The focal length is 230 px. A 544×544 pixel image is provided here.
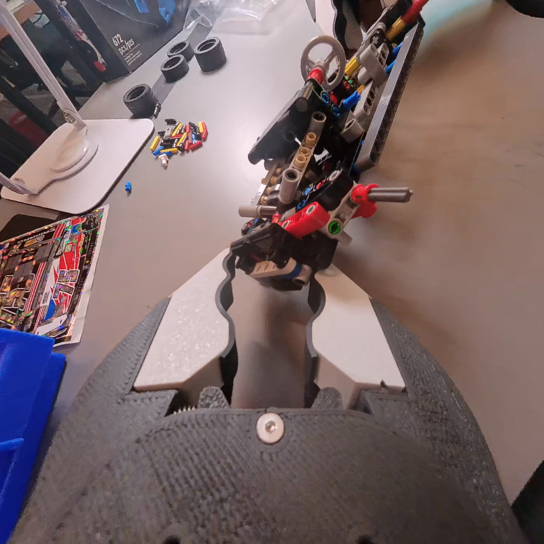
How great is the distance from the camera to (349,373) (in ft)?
0.214

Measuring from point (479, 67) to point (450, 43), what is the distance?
5.3 centimetres

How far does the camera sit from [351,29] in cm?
22.6

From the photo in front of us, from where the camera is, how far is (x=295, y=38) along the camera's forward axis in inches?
12.69

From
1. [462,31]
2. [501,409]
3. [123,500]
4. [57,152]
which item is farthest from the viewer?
[57,152]

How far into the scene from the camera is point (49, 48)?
56.05 inches

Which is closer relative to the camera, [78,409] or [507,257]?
[78,409]

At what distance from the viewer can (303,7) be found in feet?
1.167

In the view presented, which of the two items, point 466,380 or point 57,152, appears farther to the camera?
point 57,152

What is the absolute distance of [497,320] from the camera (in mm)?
132

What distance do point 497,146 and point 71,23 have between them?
60.1cm

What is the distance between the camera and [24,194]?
322 mm

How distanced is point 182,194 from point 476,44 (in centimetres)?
33.5

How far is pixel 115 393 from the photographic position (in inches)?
2.37

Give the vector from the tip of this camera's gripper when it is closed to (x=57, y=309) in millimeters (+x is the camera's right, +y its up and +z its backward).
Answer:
(-206, -50, -66)

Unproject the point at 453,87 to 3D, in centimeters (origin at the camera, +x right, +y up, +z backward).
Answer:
(16.9, 17.2, -21.3)

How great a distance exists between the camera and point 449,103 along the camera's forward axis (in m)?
0.207

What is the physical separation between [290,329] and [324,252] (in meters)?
0.074

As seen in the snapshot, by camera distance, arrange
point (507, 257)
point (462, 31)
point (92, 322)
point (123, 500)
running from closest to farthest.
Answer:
point (123, 500), point (507, 257), point (92, 322), point (462, 31)

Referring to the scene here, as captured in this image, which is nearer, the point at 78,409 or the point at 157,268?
the point at 78,409

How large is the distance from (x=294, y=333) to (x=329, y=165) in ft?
0.352

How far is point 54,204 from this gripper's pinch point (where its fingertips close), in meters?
0.318

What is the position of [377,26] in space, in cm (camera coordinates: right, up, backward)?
(7.3, 17.0, -15.7)

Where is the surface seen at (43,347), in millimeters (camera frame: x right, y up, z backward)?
(-162, -53, -162)

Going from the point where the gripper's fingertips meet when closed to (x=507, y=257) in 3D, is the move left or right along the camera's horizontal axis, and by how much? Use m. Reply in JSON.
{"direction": "right", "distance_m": 0.148}

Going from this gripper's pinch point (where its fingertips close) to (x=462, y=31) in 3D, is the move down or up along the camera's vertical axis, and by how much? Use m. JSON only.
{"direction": "up", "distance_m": 0.240}

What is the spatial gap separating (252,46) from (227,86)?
0.315 feet
